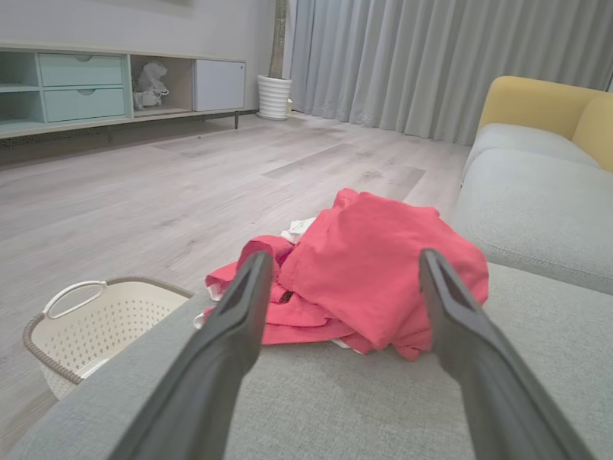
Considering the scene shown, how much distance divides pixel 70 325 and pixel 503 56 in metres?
3.741

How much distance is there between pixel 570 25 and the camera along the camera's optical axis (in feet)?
9.440

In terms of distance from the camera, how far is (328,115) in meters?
4.057

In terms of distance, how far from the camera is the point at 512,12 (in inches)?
119.40

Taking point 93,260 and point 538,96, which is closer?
point 93,260

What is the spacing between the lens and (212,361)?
0.072 metres

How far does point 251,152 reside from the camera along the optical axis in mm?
2339

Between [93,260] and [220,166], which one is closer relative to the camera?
[93,260]

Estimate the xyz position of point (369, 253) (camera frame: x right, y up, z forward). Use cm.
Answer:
(4.9, -1.8, 28.3)

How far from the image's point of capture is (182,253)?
1170 millimetres

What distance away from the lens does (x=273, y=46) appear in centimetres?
337.6

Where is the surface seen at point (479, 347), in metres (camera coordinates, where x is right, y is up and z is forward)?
(0.033, -0.022, 0.067)

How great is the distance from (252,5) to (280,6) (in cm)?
24.2

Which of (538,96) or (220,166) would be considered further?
(538,96)

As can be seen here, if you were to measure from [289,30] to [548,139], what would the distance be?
2833 millimetres

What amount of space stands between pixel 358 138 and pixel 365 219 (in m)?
3.053

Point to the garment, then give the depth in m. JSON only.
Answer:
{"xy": [364, 274], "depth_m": 0.283}

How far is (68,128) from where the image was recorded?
1.788 meters
